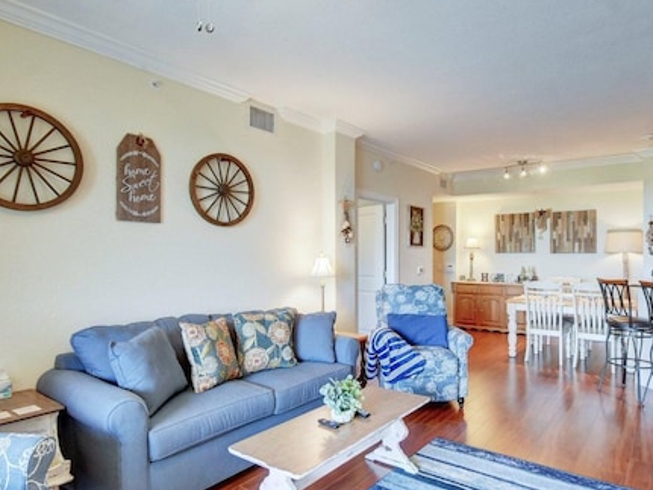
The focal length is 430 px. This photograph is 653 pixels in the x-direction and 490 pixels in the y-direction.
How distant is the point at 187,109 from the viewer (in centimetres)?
341

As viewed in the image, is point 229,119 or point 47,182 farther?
point 229,119

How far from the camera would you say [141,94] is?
3157 mm

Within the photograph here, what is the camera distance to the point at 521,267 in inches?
285

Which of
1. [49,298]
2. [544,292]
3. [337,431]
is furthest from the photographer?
[544,292]

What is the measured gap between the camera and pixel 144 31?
9.11 feet

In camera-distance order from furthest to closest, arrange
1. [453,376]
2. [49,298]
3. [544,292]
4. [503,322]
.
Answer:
1. [503,322]
2. [544,292]
3. [453,376]
4. [49,298]

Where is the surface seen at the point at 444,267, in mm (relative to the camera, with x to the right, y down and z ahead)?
(2226, 428, 7808)

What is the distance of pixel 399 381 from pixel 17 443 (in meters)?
2.61

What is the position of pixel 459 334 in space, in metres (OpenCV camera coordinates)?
(1.17, 0.78, 3.63)

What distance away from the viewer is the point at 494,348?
579 cm

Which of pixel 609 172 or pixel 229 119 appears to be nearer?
pixel 229 119

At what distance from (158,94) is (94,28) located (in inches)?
22.0

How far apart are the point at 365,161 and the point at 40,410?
4043 millimetres

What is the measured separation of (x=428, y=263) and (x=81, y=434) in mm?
5001

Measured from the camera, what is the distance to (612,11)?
2.30m

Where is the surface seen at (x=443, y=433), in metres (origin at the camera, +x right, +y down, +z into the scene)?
(0.86, 1.37, 3.03)

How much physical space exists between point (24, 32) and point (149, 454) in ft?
8.02

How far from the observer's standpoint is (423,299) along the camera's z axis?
3.91m

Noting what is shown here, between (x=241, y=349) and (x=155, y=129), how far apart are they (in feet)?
5.56

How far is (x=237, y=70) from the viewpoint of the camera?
3.28m

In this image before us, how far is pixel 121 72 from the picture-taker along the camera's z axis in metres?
3.05
